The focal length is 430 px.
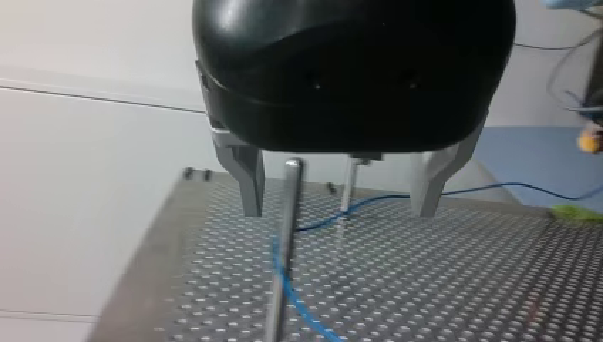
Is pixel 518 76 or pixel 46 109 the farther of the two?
pixel 518 76

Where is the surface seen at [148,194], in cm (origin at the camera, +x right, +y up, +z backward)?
(-44.6, -2.8, -122.5)

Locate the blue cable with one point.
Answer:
(296,302)

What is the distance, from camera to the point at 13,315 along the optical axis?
129.5cm

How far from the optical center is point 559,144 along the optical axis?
118.8 cm

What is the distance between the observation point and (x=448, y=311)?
42.3 centimetres

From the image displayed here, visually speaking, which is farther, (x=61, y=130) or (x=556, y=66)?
(x=556, y=66)

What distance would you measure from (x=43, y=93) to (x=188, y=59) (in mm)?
383

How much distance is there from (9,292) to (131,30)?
84.4cm

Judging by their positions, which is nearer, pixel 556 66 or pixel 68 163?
pixel 68 163

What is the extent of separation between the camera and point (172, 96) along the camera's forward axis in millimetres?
1213

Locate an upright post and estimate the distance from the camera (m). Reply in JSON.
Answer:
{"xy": [283, 241], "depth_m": 0.275}

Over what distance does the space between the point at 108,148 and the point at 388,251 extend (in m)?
0.916

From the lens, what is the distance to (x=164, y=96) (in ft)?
3.932

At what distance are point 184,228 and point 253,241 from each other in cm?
8.5

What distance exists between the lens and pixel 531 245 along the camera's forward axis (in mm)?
630

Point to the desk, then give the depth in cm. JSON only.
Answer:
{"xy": [462, 284], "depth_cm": 48.0}

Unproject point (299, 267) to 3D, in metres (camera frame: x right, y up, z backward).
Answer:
(-0.008, -0.089, -0.464)

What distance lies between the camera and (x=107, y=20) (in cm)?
120.4

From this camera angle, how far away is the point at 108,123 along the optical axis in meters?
1.150
